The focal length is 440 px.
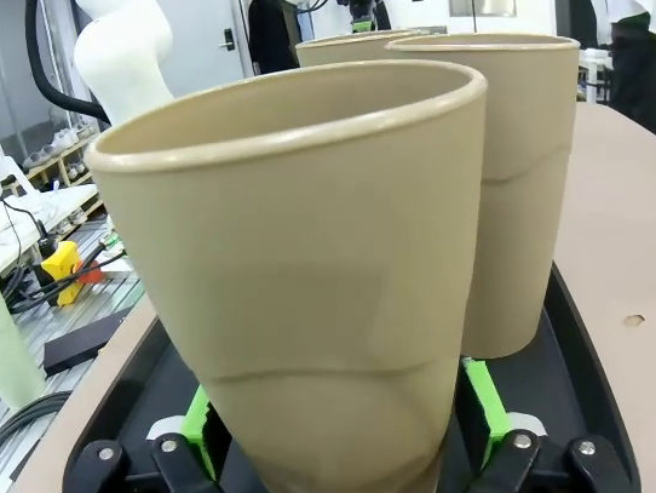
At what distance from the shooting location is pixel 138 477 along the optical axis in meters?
0.087

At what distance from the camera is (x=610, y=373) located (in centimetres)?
19.2

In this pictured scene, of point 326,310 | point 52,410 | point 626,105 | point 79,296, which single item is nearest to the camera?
point 326,310

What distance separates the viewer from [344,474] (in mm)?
102

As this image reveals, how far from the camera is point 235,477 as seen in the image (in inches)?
6.90

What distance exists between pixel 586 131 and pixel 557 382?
0.478m

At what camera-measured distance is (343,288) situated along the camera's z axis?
6.9 cm

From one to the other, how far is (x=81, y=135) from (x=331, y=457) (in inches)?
129.22

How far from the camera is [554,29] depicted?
10.707ft

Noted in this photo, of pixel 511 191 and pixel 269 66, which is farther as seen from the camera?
pixel 269 66

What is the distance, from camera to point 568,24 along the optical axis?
127.10 inches

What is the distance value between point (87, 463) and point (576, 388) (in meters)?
0.206

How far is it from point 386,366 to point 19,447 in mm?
490

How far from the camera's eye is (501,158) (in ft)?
0.508

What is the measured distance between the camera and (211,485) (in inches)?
3.17

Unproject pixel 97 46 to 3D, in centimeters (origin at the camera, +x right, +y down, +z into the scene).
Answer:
(-30.5, -26.3, 48.3)

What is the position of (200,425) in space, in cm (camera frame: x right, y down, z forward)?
(-3.3, 4.5, 10.2)

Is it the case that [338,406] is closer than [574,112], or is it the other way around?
[338,406]

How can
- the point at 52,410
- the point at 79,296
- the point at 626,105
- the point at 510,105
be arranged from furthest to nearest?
the point at 626,105 > the point at 79,296 > the point at 52,410 > the point at 510,105

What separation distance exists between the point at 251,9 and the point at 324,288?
3.930 m

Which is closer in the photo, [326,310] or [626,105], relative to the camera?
[326,310]

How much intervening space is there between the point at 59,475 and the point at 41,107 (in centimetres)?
370.6

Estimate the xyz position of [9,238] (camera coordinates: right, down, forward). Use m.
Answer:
(-0.688, -0.020, 0.773)
